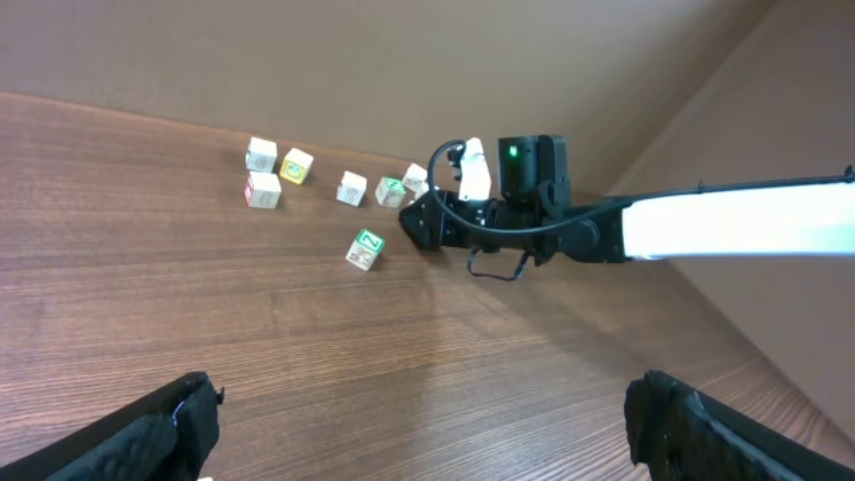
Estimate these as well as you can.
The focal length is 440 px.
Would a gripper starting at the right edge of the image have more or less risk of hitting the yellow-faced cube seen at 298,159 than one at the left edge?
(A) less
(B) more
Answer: (A) less
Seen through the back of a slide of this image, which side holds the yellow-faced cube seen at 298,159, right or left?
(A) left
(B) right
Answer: (B) right
